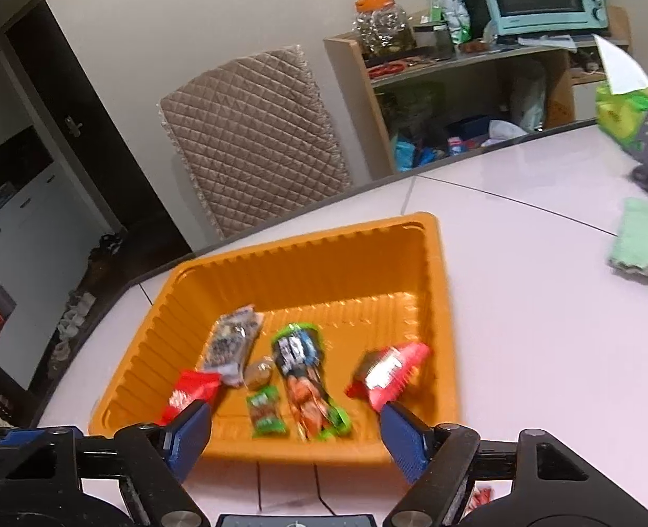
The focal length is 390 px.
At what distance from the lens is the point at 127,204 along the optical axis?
114.60 inches

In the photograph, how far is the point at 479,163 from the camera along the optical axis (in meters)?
0.509

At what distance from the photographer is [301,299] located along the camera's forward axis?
386 millimetres

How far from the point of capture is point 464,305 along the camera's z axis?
1.072ft

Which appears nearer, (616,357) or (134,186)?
(616,357)

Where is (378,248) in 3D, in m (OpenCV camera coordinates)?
(0.048, -0.013, 0.345)

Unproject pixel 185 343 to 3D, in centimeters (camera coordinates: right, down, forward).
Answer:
(-13.9, 7.8, 37.0)

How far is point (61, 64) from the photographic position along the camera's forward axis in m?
2.166

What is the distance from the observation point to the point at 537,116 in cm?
103.2

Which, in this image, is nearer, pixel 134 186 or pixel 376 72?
pixel 376 72

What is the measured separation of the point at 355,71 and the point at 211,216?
23.25 inches

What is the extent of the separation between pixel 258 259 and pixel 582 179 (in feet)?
1.332

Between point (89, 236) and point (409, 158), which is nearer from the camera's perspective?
point (409, 158)

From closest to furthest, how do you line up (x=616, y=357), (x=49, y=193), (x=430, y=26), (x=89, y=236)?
(x=616, y=357)
(x=430, y=26)
(x=49, y=193)
(x=89, y=236)

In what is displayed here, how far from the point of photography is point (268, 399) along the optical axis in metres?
0.292

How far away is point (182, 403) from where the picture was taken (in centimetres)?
29.7

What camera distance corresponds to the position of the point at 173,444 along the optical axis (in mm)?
90

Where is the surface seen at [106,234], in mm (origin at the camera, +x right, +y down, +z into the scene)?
(-1771, -286, 2867)

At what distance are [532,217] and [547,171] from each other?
11.4cm

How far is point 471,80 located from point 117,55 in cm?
119.1

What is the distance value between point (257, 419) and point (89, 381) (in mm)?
282

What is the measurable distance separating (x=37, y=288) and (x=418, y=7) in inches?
97.05

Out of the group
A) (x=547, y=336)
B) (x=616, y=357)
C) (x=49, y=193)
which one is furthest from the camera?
(x=49, y=193)
